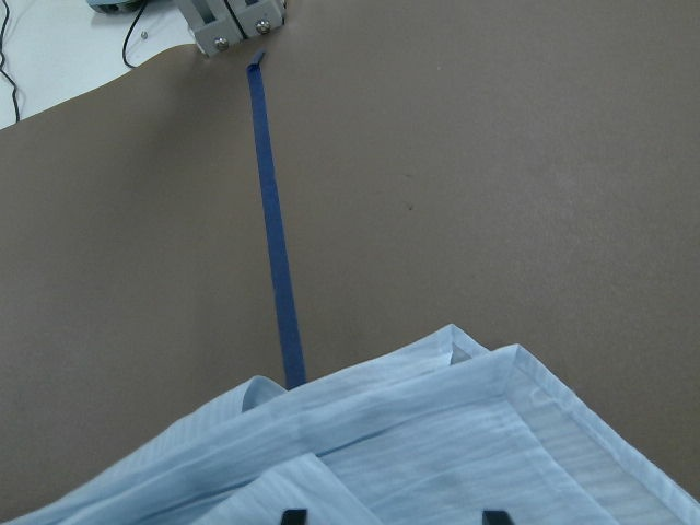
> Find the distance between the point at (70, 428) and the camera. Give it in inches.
Maybe 10.0 in.
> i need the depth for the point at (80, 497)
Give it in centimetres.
It's 21.3 cm away.
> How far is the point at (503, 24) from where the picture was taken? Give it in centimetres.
30.5 cm from the camera.
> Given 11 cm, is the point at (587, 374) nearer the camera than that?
nope
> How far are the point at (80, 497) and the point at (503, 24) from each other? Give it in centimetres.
Around 33.2 cm, point to point.
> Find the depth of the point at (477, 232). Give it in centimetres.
Close to 24.1 cm.
